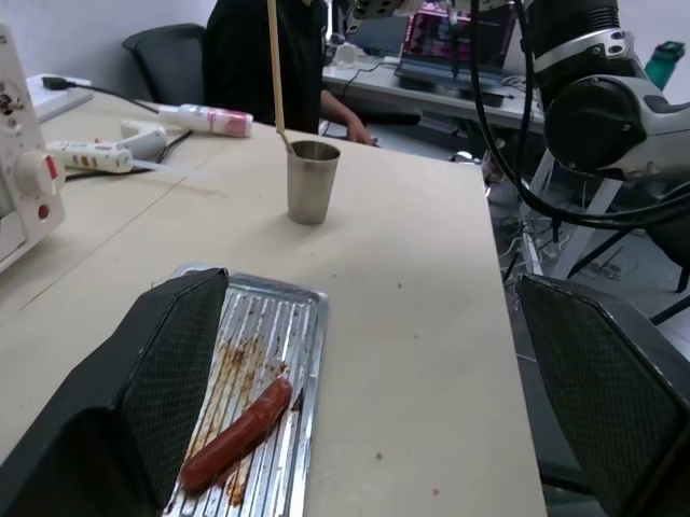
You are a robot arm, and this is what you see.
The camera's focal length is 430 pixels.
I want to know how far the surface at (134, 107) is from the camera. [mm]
The surface at (134, 107) sits about 724 millimeters away.

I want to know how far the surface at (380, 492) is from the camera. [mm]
The surface at (380, 492) sits about 246 millimeters away.

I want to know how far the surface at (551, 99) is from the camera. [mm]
The surface at (551, 99) sits about 324 millimeters away.

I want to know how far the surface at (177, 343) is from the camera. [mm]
The surface at (177, 343) sits about 72 millimeters away.

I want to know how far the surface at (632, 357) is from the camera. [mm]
The surface at (632, 357) sits about 64 millimeters away.

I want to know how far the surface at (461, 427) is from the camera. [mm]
The surface at (461, 427) sits about 290 millimeters away.

